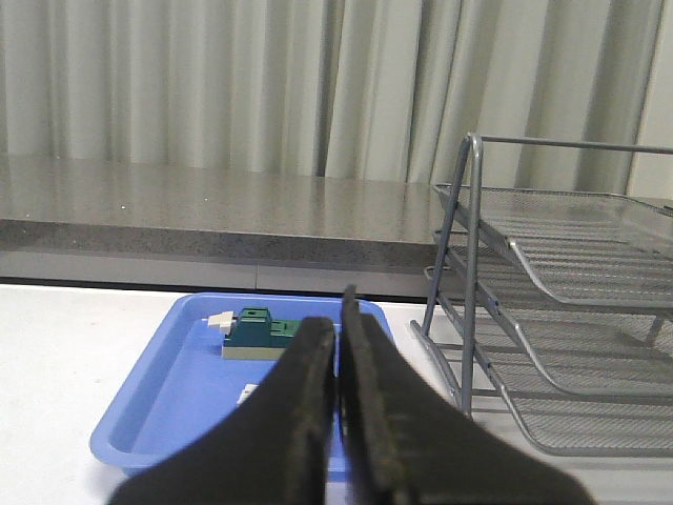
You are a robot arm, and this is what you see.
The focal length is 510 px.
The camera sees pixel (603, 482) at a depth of 41.8 centimeters.
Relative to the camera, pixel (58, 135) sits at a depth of 122.9 centimeters.
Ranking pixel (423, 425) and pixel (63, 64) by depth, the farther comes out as pixel (63, 64).
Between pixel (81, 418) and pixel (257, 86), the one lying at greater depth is pixel (257, 86).
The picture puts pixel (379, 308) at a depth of 67.3 centimeters.
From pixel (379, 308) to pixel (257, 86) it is 68.8 centimeters.
